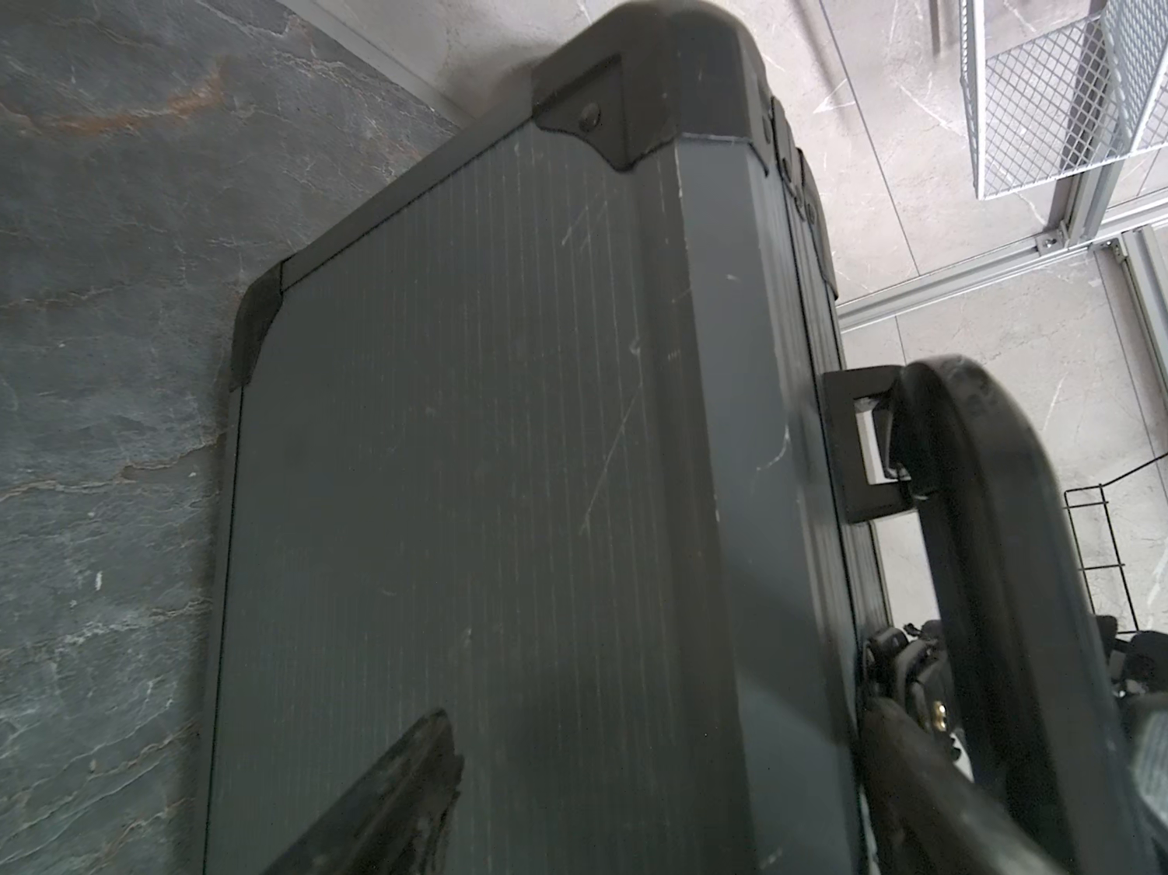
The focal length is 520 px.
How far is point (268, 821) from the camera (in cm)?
15.4
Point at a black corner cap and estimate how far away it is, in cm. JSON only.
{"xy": [659, 75], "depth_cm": 11.5}
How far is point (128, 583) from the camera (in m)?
0.18
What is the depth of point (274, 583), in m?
0.17
